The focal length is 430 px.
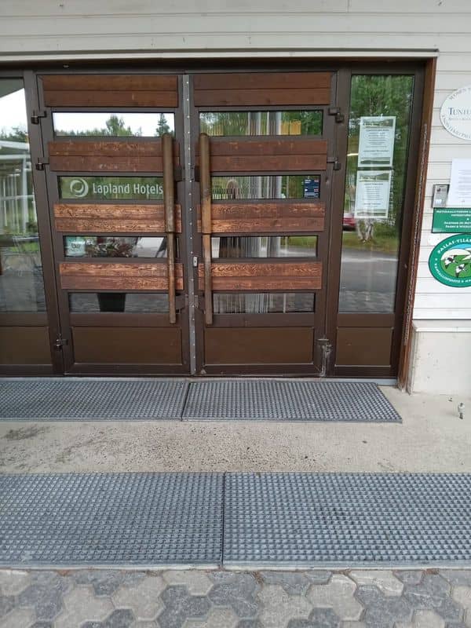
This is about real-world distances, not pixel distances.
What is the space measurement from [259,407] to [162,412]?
2.40 ft

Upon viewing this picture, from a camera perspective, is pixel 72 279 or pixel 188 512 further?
pixel 72 279

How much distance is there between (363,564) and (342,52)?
3214 millimetres

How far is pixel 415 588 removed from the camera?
1824 mm

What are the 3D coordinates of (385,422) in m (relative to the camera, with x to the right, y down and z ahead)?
(1.08, 0.78, 3.09)

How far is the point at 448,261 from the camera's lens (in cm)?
338

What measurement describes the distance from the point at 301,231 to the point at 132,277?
1.43m

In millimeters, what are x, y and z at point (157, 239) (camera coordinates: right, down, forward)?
(-640, -614, 3537)

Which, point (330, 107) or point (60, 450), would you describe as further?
point (330, 107)

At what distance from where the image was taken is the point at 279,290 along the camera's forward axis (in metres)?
3.59

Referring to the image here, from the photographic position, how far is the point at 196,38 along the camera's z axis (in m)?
3.06

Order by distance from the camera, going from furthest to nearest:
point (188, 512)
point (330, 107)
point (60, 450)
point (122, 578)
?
point (330, 107) → point (60, 450) → point (188, 512) → point (122, 578)

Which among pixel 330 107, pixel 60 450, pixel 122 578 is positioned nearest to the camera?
pixel 122 578

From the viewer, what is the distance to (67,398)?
3.45 m

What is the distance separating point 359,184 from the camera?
344 cm

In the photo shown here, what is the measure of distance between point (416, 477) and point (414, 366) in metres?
1.17

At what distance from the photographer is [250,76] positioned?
10.7ft

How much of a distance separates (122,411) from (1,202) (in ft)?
6.50

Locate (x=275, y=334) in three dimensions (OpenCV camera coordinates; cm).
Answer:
(35, 17, 369)

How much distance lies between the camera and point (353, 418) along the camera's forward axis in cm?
312

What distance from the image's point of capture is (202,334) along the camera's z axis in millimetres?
3689

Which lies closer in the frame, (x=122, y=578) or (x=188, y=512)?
(x=122, y=578)

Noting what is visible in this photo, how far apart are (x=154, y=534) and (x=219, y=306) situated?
1.96 m
